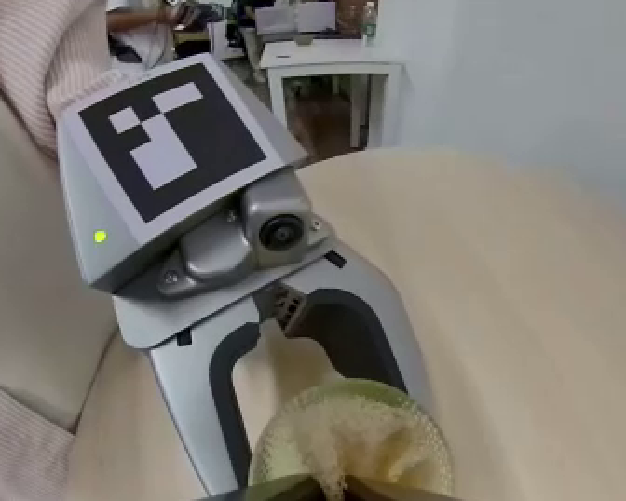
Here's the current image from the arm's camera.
Q: What's the distance to the spot at pixel [185, 358] from the camera position?
A: Roughly 10 cm.
Q: What's the depth to the scrubber at pixel [340, 442]?
A: Roughly 9 cm.
Q: Need to know if the spot at pixel [425, 500] is further from the camera than the spot at pixel [448, 280].
A: No.
Q: Who's closer to the camera, the spot at pixel [306, 216] or the spot at pixel [433, 313]?
A: The spot at pixel [306, 216].
